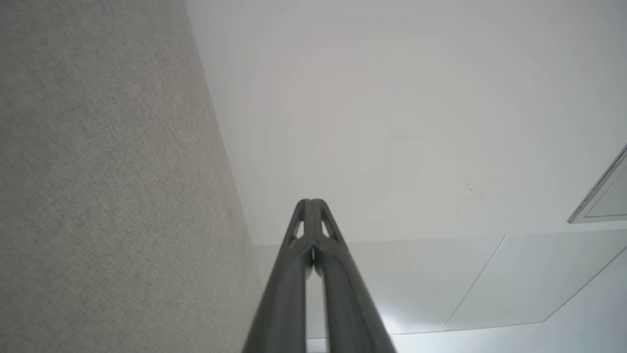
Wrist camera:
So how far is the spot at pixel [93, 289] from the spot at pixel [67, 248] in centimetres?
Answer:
3.5 centimetres
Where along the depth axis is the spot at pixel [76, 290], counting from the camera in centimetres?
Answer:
13.8 centimetres
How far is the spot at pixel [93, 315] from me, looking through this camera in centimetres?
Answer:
14.8 centimetres
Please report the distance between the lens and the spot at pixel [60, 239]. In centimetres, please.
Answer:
13.1 centimetres
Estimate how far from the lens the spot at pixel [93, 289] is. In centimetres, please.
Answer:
14.9 centimetres
